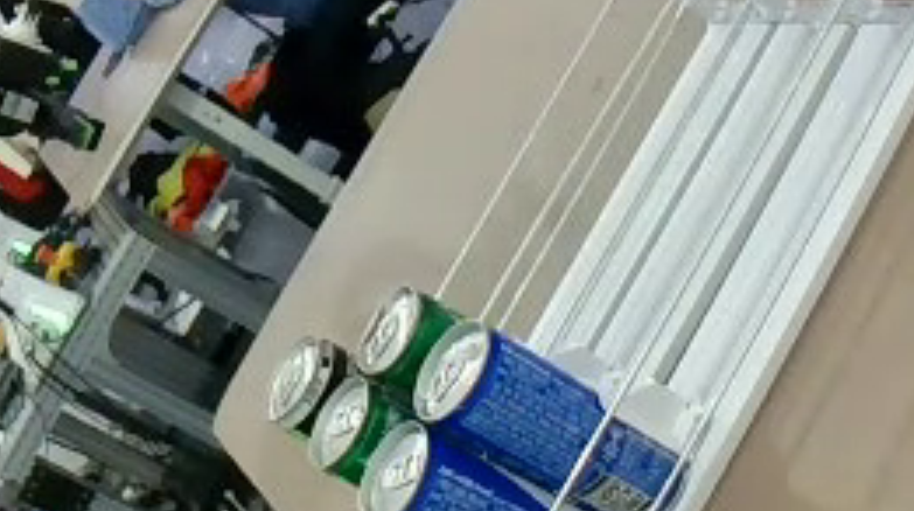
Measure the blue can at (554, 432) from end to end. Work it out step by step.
True size ≈ 13.5 cm
Endpoints: (428, 357), (666, 499)
Apparent size = √((666 − 428)² + (499 − 357)²) = 277 px
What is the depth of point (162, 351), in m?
3.179
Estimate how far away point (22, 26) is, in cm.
108.8
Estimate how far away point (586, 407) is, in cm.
58.4
